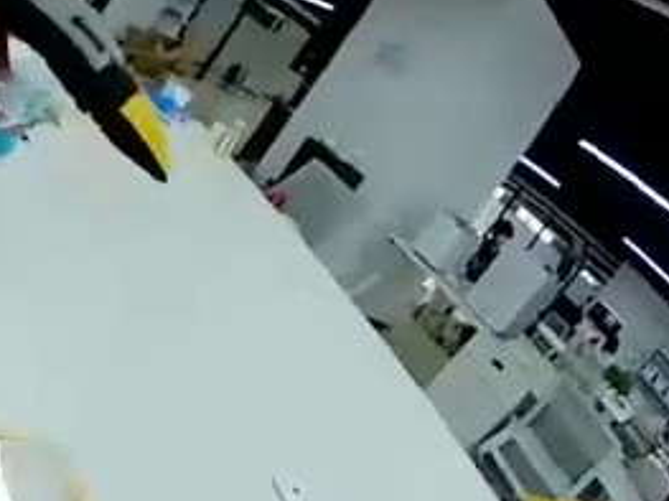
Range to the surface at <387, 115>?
Approximately 323 cm.
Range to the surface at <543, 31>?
Approximately 314 cm.
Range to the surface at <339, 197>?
Approximately 230 cm.
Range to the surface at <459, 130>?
Approximately 321 cm.
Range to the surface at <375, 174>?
Approximately 319 cm.
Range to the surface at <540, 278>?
Approximately 251 cm.
